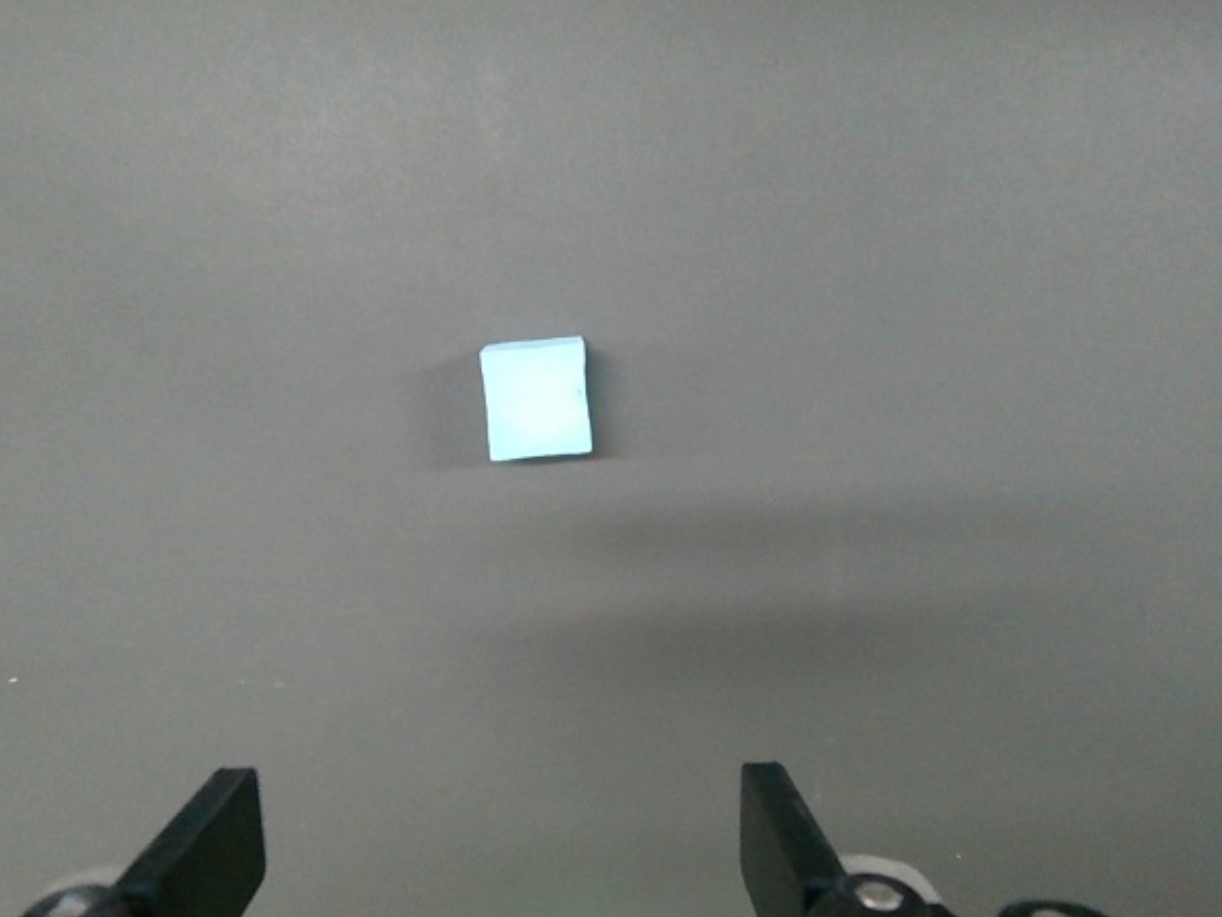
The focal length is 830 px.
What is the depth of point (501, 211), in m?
0.489
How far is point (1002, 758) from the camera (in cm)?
57.5
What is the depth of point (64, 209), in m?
0.490
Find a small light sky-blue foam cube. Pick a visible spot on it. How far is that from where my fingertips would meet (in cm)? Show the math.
Where the fingertips would meet: pixel (504, 819), depth: about 16.4 cm
Small light sky-blue foam cube: pixel (533, 376), depth: about 45.5 cm
Ahead = object depth - fingertip depth = 45.5 - 16.4 = 29.1 cm
Right of the fingertips: about -0.2 cm
Down from the fingertips: about -13.5 cm
Distance = sqrt(ahead^2 + right^2 + down^2) = sqrt(29.1^2 + (-0.2)^2 + (-13.5)^2) = 32.1 cm
